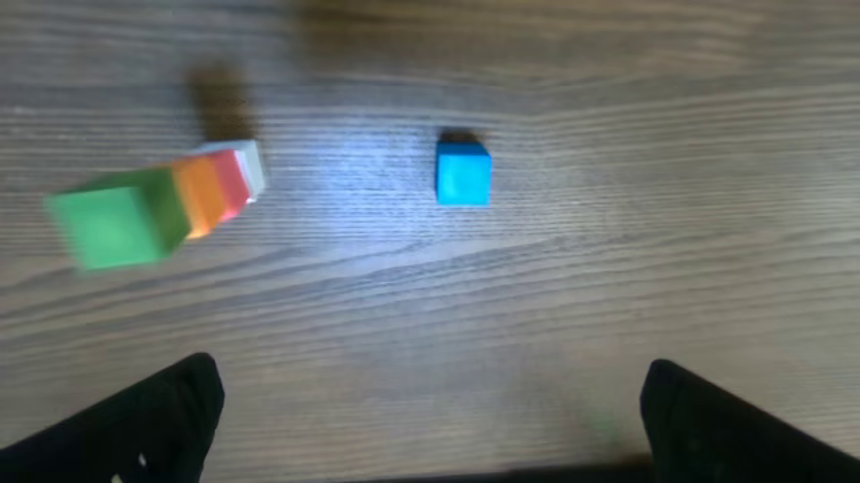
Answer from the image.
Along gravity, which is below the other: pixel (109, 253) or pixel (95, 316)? Pixel (95, 316).
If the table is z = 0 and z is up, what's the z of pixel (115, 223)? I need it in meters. 0.104 metres.
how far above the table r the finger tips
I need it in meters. 0.159 metres.
